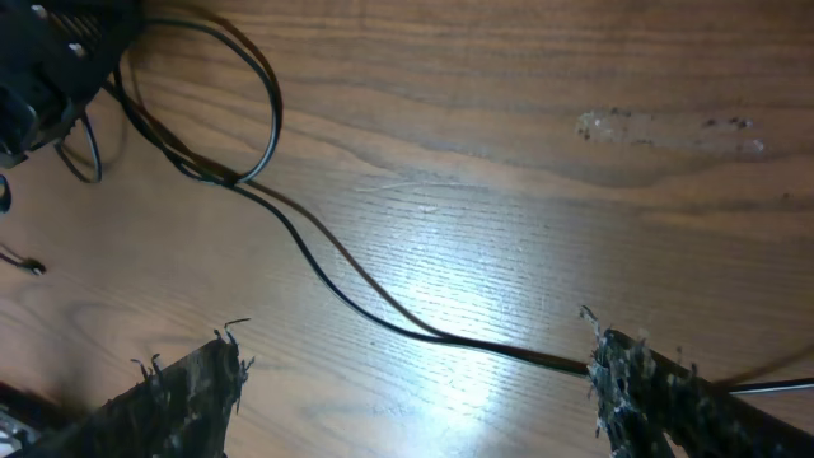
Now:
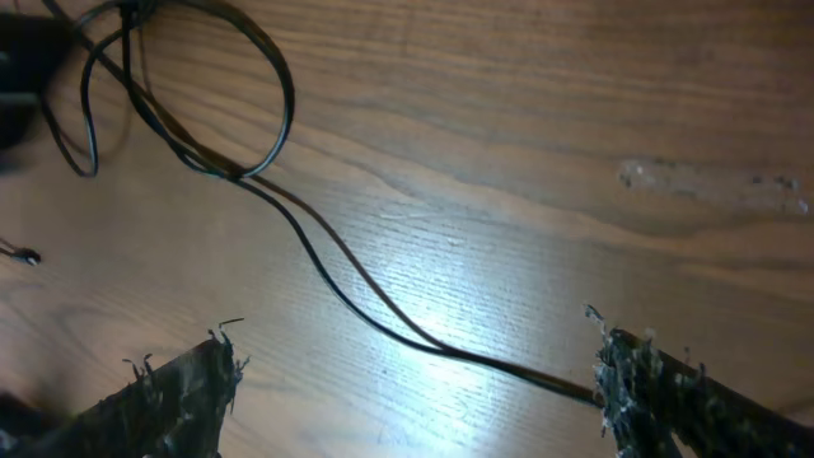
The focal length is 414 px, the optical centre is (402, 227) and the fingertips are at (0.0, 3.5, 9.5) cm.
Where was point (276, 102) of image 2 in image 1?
[248, 87]
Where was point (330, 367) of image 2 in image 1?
[320, 342]
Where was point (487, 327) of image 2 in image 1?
[465, 291]
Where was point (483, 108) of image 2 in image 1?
[443, 74]
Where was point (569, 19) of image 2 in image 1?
out of view
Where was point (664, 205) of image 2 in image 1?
[624, 155]
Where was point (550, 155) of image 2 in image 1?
[510, 115]
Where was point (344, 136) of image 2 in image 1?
[313, 114]
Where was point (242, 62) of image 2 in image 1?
[212, 51]
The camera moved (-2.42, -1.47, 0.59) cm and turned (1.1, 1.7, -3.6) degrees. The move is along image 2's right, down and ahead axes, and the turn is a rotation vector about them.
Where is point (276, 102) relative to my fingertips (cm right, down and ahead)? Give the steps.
Match in image 1: (248, 87)
Lens distortion: small
With the camera's turn undone = (248, 87) rotated by (-1.1, -1.7, 3.6) degrees = (244, 84)
Shift in x = 244 − 276 = -32 px
Pixels from centre = 244 − 402 = -158 px
Depth = (focal length × move right − pixels from centre × move ahead) ÷ shift = (414 × (-2.42) − (-158) × 0.59) ÷ (-32) = (-1001.88 − (-93.22)) ÷ (-32) = -908.66 ÷ (-32) = 28.4 cm
Right of the camera = (x − centre x) × depth ÷ focal length = (276 − 402) × 28.4 ÷ 414 = -8.6 cm
Down from the camera = (y − centre y) × depth ÷ focal length = (102 − 227) × 28.4 ÷ 414 = -8.6 cm
From the fingertips = (right, down, depth) − fingertips = (-8.6, -8.6, 28.4) − (0.0, 3.5, 9.5) = (-8.6, -12.1, 18.9) cm
Would closing now pinch that exact spot? no
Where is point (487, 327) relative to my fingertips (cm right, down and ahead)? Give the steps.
Match in image 1: (465, 291)
Lens distortion: small
With the camera's turn undone = (465, 291) rotated by (-1.1, -1.7, 3.6) degrees = (448, 302)
Shift in x = 448 − 487 = -39 px
Pixels from centre = 448 − 402 = 46 px
Depth = (focal length × move right − pixels from centre × move ahead) ÷ shift = (414 × (-2.42) − 46 × 0.59) ÷ (-39) = (-1001.88 − 27.14) ÷ (-39) = -1029.02 ÷ (-39) = 26.4 cm
Right of the camera = (x − centre x) × depth ÷ focal length = (487 − 402) × 26.4 ÷ 414 = 5.4 cm
Down from the camera = (y − centre y) × depth ÷ focal length = (327 − 227) × 26.4 ÷ 414 = 6.4 cm
From the fingertips = (right, down, depth) − fingertips = (5.4, 6.4, 26.4) − (0.0, 3.5, 9.5) = (5.4, 2.9, 16.9) cm
Would closing now pinch that exact spot? no
